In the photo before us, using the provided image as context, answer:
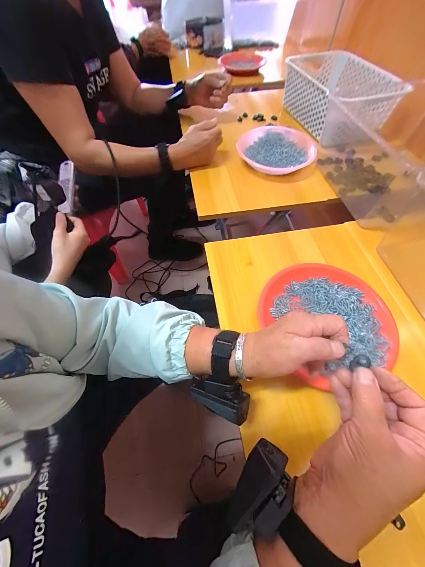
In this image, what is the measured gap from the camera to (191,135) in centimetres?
51.3

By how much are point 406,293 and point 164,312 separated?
0.419 m

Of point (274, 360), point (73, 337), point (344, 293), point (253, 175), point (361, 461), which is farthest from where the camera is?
point (253, 175)

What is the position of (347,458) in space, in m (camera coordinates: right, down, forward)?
(0.104, 0.134, 0.167)

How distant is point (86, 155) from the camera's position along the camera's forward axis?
522 mm

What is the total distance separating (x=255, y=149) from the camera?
58.9 centimetres

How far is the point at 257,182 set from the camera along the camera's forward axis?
0.548 m

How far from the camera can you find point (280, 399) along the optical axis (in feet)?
0.973

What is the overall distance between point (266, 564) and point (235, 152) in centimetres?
71.9

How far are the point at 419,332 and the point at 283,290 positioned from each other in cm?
22.6

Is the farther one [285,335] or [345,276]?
[345,276]

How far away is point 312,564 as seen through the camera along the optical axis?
0.507 ft

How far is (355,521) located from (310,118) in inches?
31.42

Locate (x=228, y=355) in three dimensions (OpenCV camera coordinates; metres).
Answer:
(0.017, 0.080, 0.245)

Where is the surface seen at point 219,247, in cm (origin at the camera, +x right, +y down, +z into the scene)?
(1.5, -7.6, 46.0)

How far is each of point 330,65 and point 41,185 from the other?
0.879 meters

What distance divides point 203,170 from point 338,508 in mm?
616

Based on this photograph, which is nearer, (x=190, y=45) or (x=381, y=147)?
(x=381, y=147)

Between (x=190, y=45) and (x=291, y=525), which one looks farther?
(x=190, y=45)

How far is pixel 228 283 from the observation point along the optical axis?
53.4 cm

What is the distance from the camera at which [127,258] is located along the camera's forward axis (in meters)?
1.111

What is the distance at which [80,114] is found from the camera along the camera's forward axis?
0.456 metres

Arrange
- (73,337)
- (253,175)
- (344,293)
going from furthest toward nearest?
(253,175) → (344,293) → (73,337)
